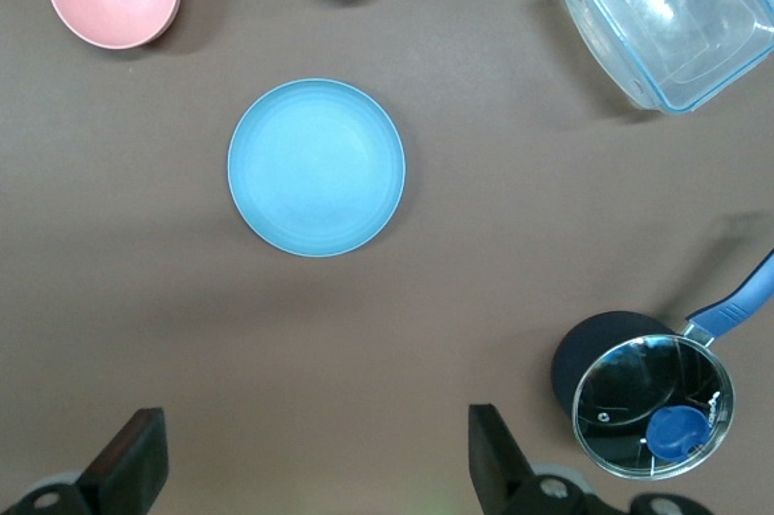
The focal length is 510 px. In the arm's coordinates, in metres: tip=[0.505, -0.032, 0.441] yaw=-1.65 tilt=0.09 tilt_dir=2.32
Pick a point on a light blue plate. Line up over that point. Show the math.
Light blue plate: at (316, 167)
Going straight down, the gripper lands at: (362, 209)
Offset right in the picture ≈ -0.052 m
Offset up in the picture ≈ 0.049 m
Picture right, in the arm's axes = (cos(yaw), sin(yaw)) = (cos(-1.65), sin(-1.65)) = (-0.079, -0.997)
Picture up, in the arm's axes = (-sin(yaw), cos(yaw)) = (0.997, -0.079)
Move = offset right × picture right + offset up × picture up = -0.052 × (-0.079, -0.997) + 0.049 × (0.997, -0.079) = (0.053, 0.048) m
New position = tip + move = (0.505, -0.032) + (0.053, 0.048) = (0.558, 0.016) m
Length of the move = √(0.053² + 0.048²) = 0.072 m
Already lined up (within 0.02 m)? 0.072 ≥ 0.02, so no
